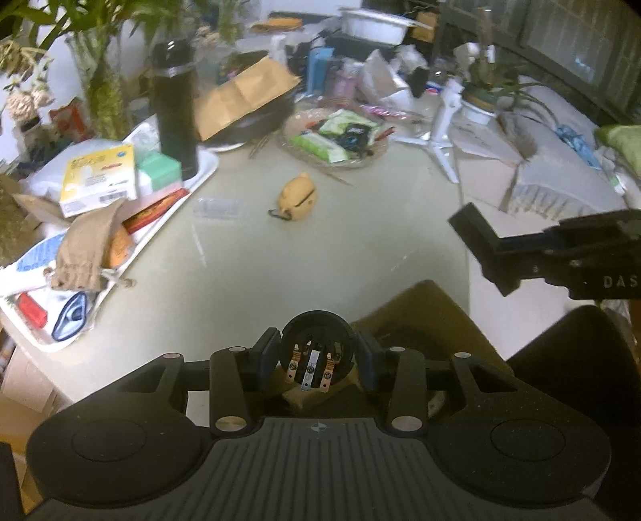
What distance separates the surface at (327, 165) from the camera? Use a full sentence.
The z-distance from the camera to the surface at (327, 165) is 509 millimetres.

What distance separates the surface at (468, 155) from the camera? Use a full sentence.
The z-distance from the camera to the surface at (468, 155) is 1158 millimetres.

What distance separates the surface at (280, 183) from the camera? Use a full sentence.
The z-distance from the camera to the surface at (280, 183) is 486 millimetres.

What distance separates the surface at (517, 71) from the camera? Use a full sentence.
The z-distance from the camera to the surface at (517, 71) is 1263 millimetres.

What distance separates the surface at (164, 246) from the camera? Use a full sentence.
The z-distance from the camera to the surface at (164, 246) is 371 millimetres.

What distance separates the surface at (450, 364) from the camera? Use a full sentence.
The z-distance from the camera to the surface at (450, 364) is 89 millimetres.

